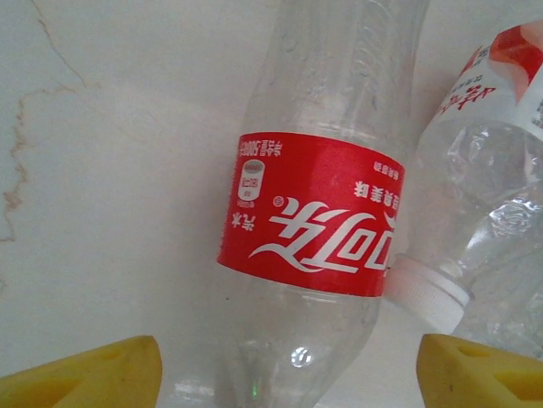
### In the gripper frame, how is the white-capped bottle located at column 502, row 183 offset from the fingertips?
The gripper should go 7.7 centimeters to the right, 2.8 centimeters up and 5.3 centimeters forward.

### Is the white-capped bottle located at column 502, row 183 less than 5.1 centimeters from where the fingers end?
Nope.

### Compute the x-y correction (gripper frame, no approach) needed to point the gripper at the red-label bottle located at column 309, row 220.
The alignment correction needed for the red-label bottle located at column 309, row 220 in the end effector's frame is 0.6 centimeters to the right and 2.6 centimeters up.

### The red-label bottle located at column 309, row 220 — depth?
Depth: 10.6 centimeters.

